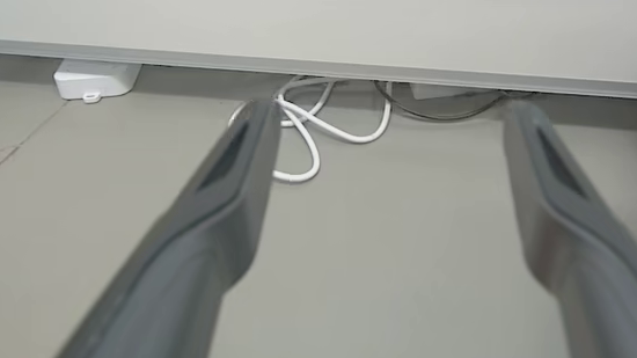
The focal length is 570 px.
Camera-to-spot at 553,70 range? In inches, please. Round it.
23 in.
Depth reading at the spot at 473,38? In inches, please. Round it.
23 in.
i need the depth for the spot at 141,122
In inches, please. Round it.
29 in.
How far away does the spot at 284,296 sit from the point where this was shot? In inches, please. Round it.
21 in.
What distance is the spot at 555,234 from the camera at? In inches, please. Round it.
3 in.
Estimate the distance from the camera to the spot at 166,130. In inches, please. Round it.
28 in.
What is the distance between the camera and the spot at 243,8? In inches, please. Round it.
25 in.
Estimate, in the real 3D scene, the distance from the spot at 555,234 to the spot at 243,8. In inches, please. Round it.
24 in.
